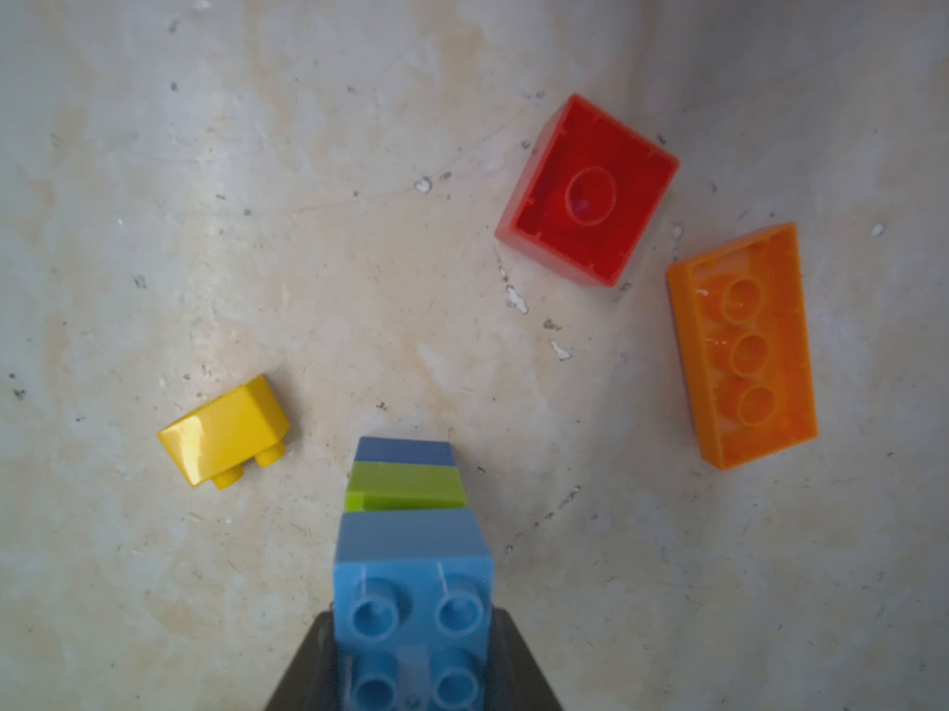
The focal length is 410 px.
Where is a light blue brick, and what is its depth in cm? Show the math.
Pixel: (413, 560)
Edge pixels: (334, 618), (489, 618)
Apparent size = 489 − 334 = 155 px
Physical size ≈ 3.1 cm
Depth = focal length × physical size / apparent size = 410 × 3.1 / 155 = 8.2 cm
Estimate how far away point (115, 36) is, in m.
0.113
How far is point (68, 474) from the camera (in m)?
0.141
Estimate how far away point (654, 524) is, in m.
0.150
